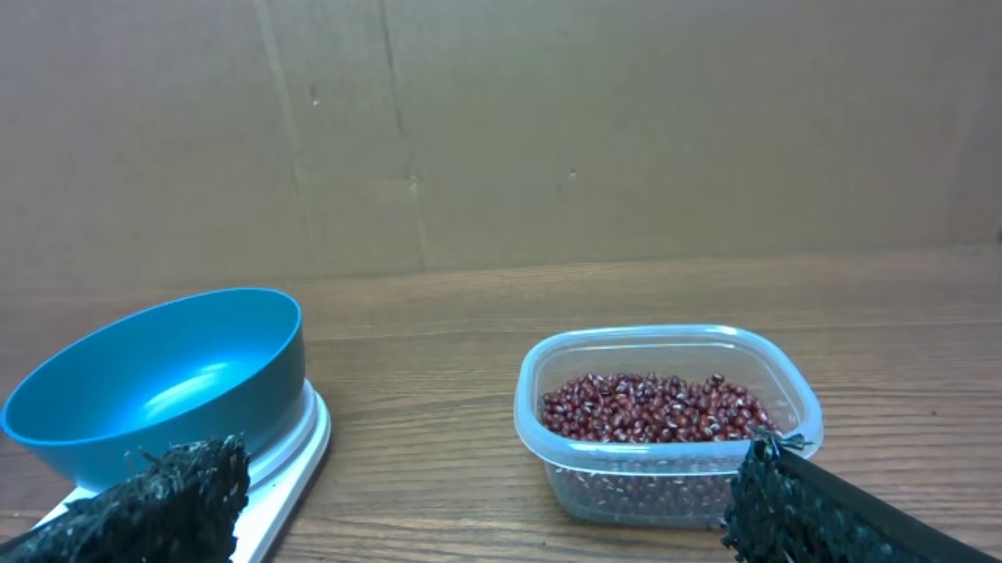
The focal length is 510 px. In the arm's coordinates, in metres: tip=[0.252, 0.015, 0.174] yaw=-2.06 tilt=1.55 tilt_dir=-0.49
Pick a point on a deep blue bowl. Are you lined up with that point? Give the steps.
Deep blue bowl: pixel (155, 383)
Spot straight below the gripper: below the picture
Offset right in the picture ≈ -0.273 m
Offset up in the picture ≈ 0.233 m
Picture right, in the arm's axes = (cos(yaw), sin(yaw)) = (cos(-2.06), sin(-2.06)) = (-0.470, -0.883)
Picture up, in the arm's axes = (-sin(yaw), cos(yaw)) = (0.883, -0.470)
Move = offset right * picture right + offset up * picture up = -0.273 * (-0.470, -0.883) + 0.233 * (0.883, -0.470) = (0.334, 0.132) m
Goal = tip + move = (0.252, 0.015) + (0.334, 0.132) = (0.586, 0.147) m
Length of the move = sqrt(0.334^2 + 0.132^2) = 0.359 m
Lined up (within 0.02 m)? 0.359 >= 0.02, so no
